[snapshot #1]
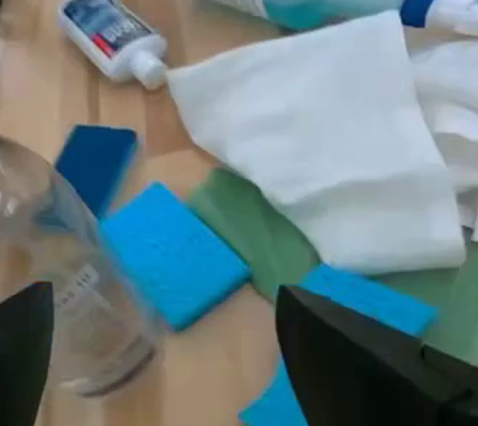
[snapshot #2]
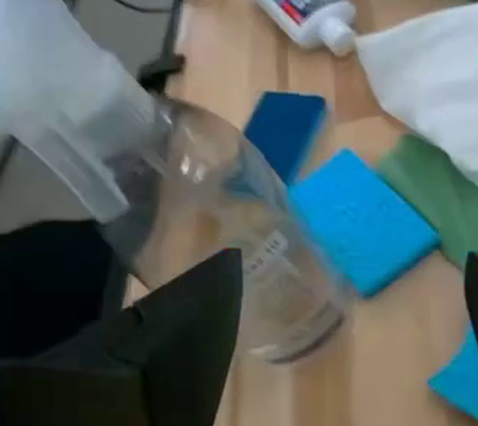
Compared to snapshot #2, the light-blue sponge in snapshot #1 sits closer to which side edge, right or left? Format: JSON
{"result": "left"}

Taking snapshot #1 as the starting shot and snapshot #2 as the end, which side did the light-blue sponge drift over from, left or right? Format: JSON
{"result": "left"}

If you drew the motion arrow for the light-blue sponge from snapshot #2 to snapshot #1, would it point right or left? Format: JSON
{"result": "left"}

